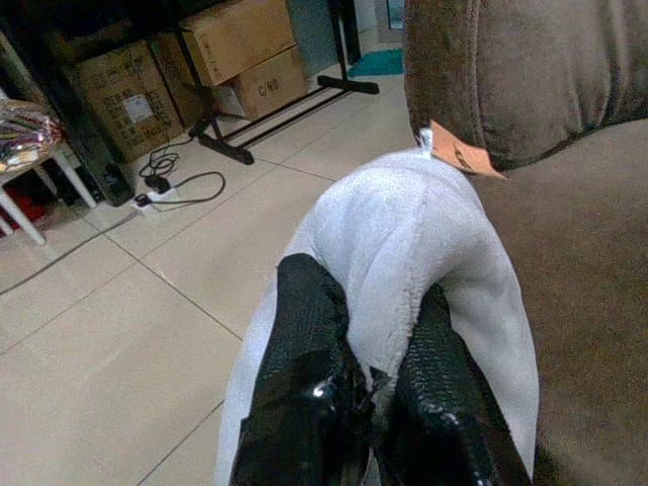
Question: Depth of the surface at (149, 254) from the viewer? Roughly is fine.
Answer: 44 in

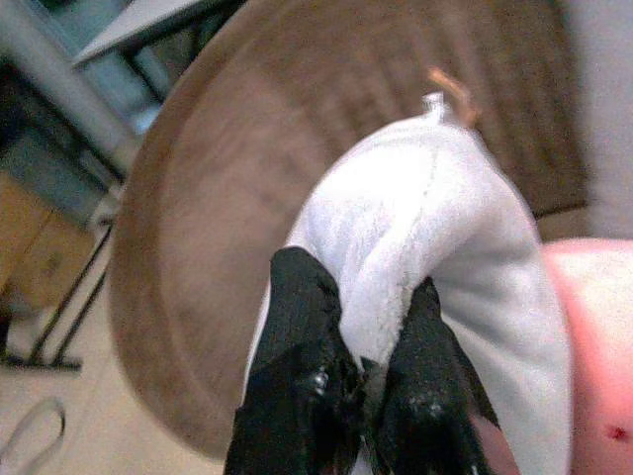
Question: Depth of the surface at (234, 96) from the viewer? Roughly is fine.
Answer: 16 in

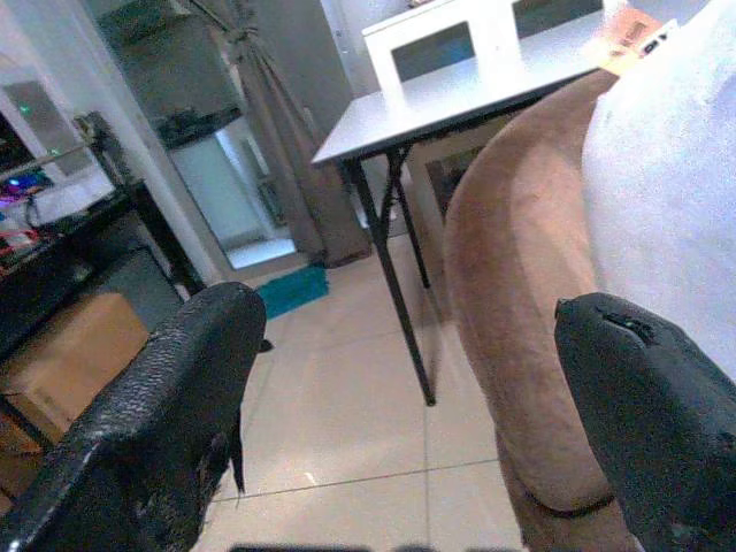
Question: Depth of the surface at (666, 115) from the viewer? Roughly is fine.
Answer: 10 in

